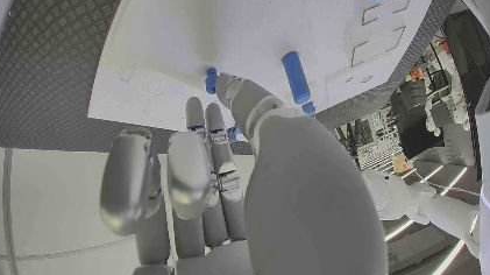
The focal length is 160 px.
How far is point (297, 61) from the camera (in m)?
0.132
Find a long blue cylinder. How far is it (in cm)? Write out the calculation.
Pixel: (297, 82)
Edge pixels: (288, 53), (304, 102)
Size in the image = √((304 − 288)² + (102 − 53)²) = 52 px
Physical size ≈ 4.4 cm
Depth = focal length × physical size / size in the image = 160 × 4.4 / 52 = 13.5 cm
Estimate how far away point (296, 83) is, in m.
0.124
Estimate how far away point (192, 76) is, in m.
0.137
